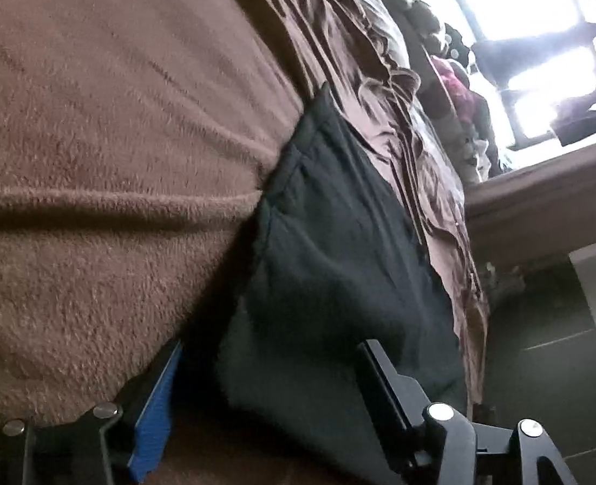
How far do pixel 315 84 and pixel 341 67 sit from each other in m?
0.228

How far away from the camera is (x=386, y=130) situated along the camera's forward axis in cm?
59.8

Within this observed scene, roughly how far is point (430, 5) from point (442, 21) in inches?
5.63

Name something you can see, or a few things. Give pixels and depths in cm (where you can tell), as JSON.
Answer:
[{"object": "dark garment", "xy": [338, 261], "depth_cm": 21.0}, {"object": "bright window", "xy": [532, 39]}]

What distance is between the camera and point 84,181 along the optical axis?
3.79 inches

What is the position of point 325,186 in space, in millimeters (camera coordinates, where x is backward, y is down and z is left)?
(-238, -40, -20)

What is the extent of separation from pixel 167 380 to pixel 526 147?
2906mm

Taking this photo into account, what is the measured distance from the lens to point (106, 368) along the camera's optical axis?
0.083 meters

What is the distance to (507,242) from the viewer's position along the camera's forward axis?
1735 millimetres

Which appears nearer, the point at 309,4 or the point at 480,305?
the point at 309,4

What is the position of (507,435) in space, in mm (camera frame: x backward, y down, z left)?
(-67, 51, -59)

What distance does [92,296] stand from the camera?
87 millimetres

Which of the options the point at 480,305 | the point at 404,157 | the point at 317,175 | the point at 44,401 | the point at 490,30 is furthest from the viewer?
the point at 490,30

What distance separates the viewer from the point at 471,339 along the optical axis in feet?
2.629

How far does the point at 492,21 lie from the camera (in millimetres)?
1537

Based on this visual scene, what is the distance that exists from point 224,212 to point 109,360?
0.281 feet

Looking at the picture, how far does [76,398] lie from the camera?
0.236 ft

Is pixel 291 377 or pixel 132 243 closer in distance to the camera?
pixel 132 243
